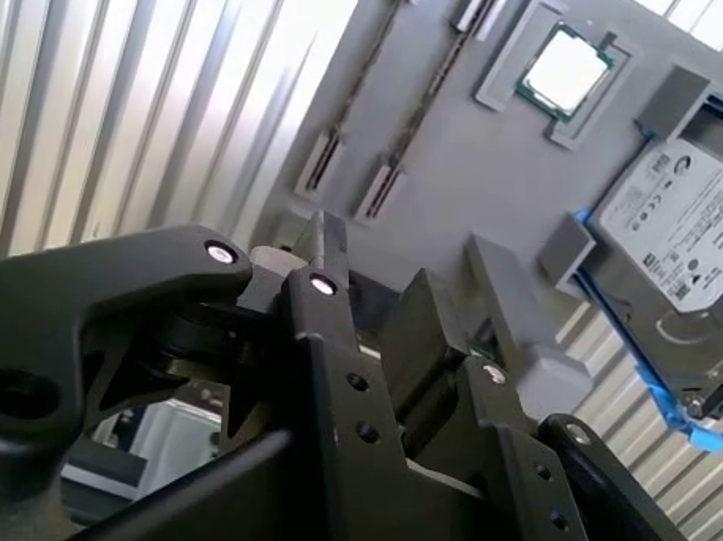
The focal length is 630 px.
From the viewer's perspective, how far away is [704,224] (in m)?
0.281

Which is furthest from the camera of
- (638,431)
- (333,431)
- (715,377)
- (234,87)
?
(638,431)

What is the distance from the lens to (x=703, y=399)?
0.252 metres

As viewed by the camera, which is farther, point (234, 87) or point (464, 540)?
point (234, 87)

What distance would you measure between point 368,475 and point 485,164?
30.1 centimetres

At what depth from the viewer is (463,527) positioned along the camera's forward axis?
81mm

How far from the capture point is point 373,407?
8.5cm

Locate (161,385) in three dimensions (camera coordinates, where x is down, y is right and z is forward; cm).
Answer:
(1.9, -3.4, 10.4)

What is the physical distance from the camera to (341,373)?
0.291ft

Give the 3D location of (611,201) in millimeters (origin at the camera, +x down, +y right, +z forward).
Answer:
(-38, 138, 348)

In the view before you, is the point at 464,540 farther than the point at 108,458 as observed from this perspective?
No

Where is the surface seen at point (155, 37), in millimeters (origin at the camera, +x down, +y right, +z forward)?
(-121, -107, 325)

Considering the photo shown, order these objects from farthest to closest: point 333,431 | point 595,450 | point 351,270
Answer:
point 351,270 → point 595,450 → point 333,431

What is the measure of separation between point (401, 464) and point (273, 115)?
0.293 metres

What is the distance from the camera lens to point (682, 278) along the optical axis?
28.1 centimetres

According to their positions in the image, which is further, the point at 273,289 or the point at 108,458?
the point at 108,458

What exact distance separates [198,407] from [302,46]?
0.708ft

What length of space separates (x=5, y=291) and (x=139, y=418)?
0.298 metres

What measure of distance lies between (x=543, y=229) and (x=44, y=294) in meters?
0.333

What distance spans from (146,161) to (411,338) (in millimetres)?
268

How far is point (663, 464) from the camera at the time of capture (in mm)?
481

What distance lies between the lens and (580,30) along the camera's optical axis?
0.319 metres

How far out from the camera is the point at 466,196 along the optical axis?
1.188ft
